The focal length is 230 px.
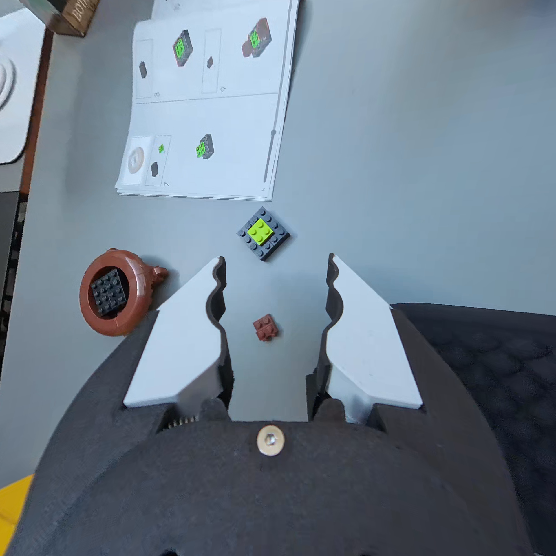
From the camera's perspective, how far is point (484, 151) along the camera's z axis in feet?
0.530

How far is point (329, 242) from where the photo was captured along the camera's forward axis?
0.608ft

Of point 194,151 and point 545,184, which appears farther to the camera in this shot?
point 194,151

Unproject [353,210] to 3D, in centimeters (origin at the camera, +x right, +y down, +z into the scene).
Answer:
(5.9, -5.3, 18.3)

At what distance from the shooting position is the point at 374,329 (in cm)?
8.2

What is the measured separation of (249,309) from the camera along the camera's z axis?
199mm

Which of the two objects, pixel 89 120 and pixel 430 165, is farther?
pixel 89 120

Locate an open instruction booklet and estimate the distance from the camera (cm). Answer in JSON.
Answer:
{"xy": [210, 114], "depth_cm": 22.7}

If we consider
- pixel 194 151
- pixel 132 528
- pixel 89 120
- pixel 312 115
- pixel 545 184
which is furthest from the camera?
pixel 89 120

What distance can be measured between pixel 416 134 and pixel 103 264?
0.282 metres

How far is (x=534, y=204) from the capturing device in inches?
5.93

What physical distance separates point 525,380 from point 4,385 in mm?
486

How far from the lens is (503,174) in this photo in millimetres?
157

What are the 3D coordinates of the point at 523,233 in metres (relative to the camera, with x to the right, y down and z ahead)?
(0.159, -0.029, 0.151)

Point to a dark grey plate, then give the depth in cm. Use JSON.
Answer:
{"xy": [278, 240], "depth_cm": 18.7}

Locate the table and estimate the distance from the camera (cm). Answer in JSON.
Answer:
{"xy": [421, 180], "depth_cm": 17.1}

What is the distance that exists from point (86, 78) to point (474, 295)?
18.19 inches

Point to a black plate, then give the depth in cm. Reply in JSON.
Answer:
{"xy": [109, 292], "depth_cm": 20.8}

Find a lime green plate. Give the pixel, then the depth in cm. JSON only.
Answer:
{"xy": [260, 231], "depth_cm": 18.9}

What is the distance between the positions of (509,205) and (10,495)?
18.13 inches

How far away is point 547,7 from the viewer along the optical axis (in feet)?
0.521

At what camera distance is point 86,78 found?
0.283m
